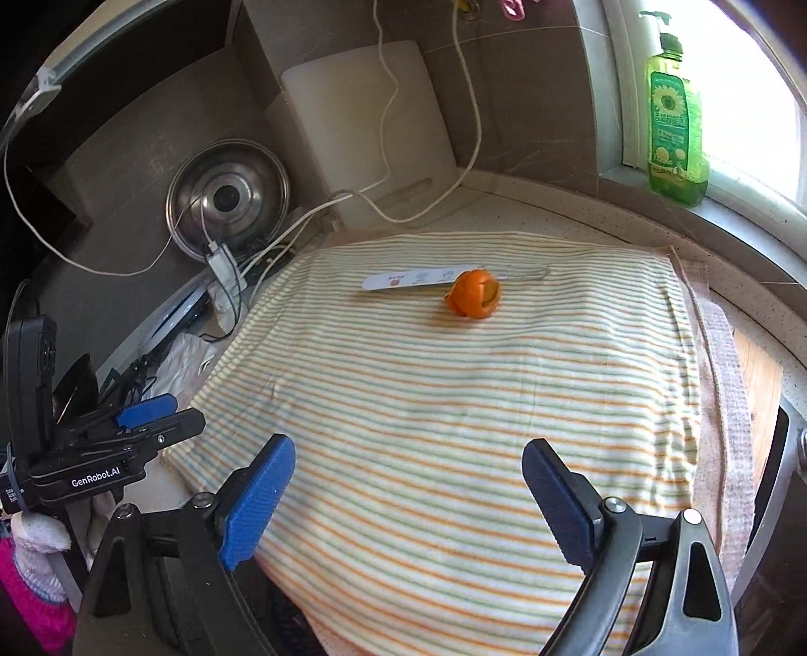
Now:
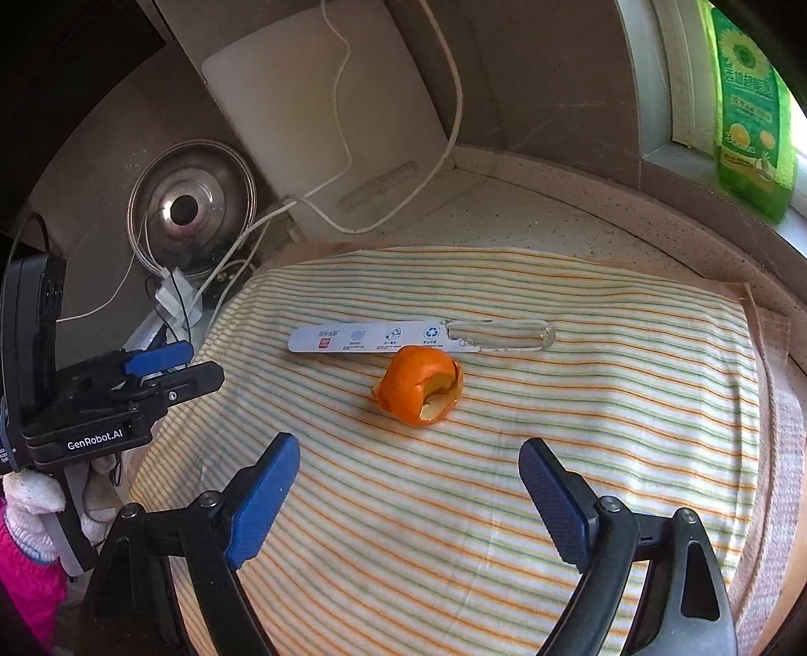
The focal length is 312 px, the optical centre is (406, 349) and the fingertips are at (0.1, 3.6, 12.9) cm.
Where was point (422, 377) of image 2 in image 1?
[482, 281]
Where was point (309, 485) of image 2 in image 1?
[398, 367]
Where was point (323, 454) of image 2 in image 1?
[406, 347]
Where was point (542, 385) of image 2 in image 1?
[547, 295]
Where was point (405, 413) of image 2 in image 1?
[471, 304]
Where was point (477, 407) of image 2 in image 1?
[510, 308]
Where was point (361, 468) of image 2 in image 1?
[438, 348]
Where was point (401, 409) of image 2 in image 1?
[469, 302]
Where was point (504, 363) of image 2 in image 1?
[521, 286]
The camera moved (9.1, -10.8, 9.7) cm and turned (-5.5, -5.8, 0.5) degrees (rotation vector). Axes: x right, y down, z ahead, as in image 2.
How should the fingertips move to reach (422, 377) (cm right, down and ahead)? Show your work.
Same point in image 1: (482, 281)
Lens distortion: small
Corrected for the turn = (482, 281) rotated by (5.5, 5.8, -0.5) degrees = (518, 245)
Shift in y = 245 - 377 = -132 px
Pixels from centre = 245 - 349 = -104 px
Depth = (focal length * move down - pixels from centre * move ahead) / shift = (312 * (-10.8) - (-104) * 9.7) / (-132) = (-3369.6 - (-1008.8)) / (-132) = -2360.8 / (-132) = 17.9 cm
Right of the camera = (x - centre x) * depth / focal length = (422 - 406) * 17.9 / 312 = 0.9 cm
Down from the camera = (y - centre y) * depth / focal length = (377 - 349) * 17.9 / 312 = 1.6 cm
From the fingertips = (right, down, depth) - fingertips = (0.9, 1.6, 17.9) - (0.1, 3.6, 12.9) = (0.8, -2.0, 5.0) cm
If I closed now, would that point be between the fingertips? no
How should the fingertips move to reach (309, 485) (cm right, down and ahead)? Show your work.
Same point in image 1: (398, 367)
Lens distortion: too large to triangulate
Estimated depth ~ 19.9 cm
Right of the camera ~ -6.9 cm
Down from the camera ~ 9.6 cm
From the fingertips = (right, down, depth) - fingertips = (-6.9, 9.6, 19.9) - (0.1, 3.6, 12.9) = (-7.0, 6.0, 7.0) cm
If I closed now, would that point be between the fingertips? no
